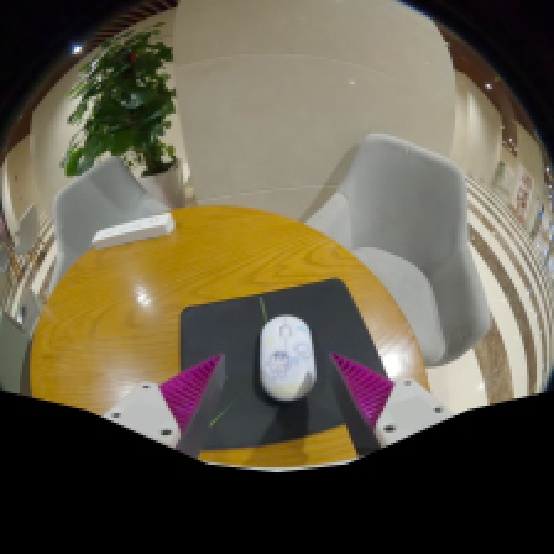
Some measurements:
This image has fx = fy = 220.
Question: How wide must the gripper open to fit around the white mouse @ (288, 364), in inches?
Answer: 2.2 in

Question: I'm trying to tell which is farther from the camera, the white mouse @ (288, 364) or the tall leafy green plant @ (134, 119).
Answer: the tall leafy green plant

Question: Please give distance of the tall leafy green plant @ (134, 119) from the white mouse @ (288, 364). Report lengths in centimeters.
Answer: 157.2 cm

